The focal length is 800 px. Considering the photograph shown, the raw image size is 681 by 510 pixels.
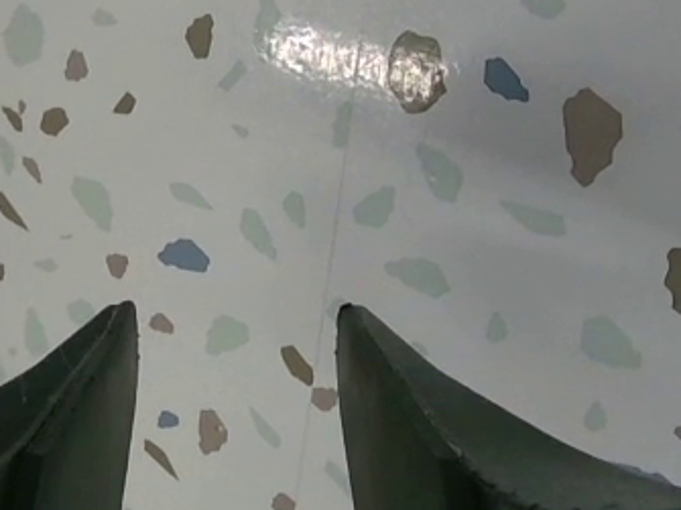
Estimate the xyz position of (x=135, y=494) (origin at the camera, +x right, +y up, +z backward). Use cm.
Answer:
(-8.0, -9.4, -30.8)

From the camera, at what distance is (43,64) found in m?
0.237

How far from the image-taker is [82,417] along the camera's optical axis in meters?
0.095

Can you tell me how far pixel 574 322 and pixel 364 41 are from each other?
8.2cm

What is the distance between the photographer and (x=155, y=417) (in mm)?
282

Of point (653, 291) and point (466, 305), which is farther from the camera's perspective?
point (466, 305)

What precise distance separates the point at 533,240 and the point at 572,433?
0.172ft

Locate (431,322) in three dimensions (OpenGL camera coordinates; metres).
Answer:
(0.023, -0.017, -0.213)

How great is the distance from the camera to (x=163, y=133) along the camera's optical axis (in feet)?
0.746

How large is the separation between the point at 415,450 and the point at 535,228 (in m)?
0.113

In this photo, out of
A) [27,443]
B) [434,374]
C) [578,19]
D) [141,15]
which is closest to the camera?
[27,443]

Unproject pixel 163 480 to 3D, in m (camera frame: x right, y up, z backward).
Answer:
(-0.066, -0.084, -0.295)

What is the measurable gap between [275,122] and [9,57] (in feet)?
0.324

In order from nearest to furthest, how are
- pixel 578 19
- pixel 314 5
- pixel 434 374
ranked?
pixel 434 374, pixel 578 19, pixel 314 5

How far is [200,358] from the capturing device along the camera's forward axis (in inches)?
10.22

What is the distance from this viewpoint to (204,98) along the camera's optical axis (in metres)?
0.216

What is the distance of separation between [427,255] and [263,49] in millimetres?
67

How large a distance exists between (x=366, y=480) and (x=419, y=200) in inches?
3.72

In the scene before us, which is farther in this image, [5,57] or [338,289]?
[5,57]

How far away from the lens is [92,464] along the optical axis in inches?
4.02

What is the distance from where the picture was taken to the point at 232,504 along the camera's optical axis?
0.926ft

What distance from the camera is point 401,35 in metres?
0.184

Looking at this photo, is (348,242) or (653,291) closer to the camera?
(653,291)
